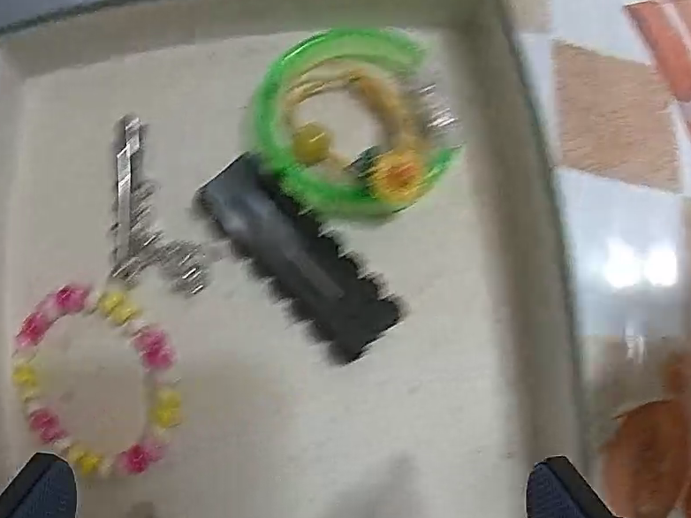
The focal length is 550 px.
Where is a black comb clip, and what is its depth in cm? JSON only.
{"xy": [303, 255], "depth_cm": 18.9}
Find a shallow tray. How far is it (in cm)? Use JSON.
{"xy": [545, 193], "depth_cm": 16.7}
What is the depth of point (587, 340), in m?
0.188
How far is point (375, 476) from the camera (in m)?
0.181
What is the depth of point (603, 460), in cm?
18.0
